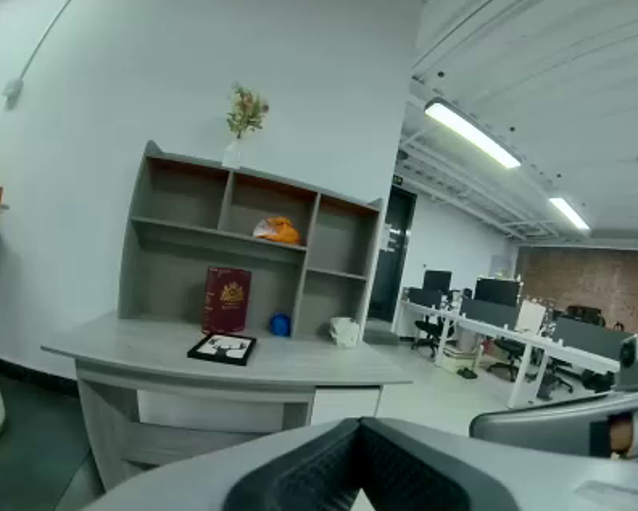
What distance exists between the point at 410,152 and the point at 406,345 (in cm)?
293.1

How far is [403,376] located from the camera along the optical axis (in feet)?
2.08

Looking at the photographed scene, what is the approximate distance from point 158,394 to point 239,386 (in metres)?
0.55

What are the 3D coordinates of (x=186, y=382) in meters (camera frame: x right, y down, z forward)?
(-0.313, 0.275, 0.478)

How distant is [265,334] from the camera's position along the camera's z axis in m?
0.86

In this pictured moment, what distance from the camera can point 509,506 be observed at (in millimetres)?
24

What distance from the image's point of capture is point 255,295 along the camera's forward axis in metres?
0.94

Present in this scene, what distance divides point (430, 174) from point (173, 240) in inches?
139.60

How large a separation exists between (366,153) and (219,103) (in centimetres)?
64.3

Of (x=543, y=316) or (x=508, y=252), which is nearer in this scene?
(x=543, y=316)

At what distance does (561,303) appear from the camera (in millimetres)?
3304

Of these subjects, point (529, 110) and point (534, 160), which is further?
point (534, 160)

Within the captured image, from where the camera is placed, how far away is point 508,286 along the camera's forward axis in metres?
2.17

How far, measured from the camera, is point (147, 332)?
64.6 cm

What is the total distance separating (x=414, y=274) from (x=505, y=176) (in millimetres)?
2044

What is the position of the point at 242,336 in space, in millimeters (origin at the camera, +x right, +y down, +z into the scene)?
(-258, 258, 764)

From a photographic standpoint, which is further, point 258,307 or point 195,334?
point 258,307

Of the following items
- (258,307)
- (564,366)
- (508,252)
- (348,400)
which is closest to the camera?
(348,400)

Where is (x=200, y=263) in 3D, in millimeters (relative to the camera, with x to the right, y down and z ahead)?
(-448, 20, 897)

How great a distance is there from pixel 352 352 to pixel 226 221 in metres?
0.65

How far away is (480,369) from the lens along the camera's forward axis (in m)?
2.79

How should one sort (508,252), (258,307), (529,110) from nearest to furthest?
(258,307), (529,110), (508,252)

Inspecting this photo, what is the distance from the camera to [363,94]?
1.06 meters
